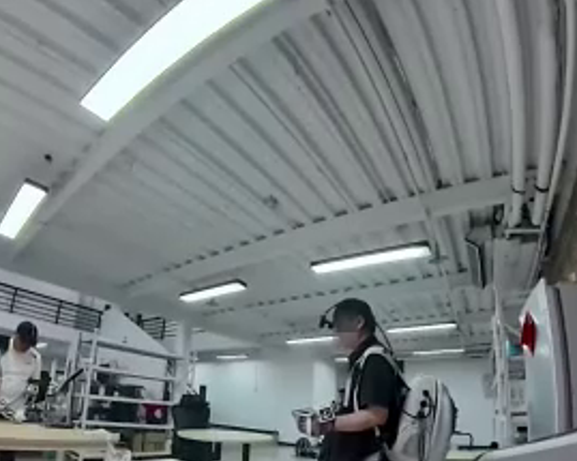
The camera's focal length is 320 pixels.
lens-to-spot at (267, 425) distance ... 4.44 meters.
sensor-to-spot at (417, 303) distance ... 5.03 meters.
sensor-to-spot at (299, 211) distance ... 3.18 meters.
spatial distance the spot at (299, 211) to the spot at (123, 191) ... 1.66 meters.
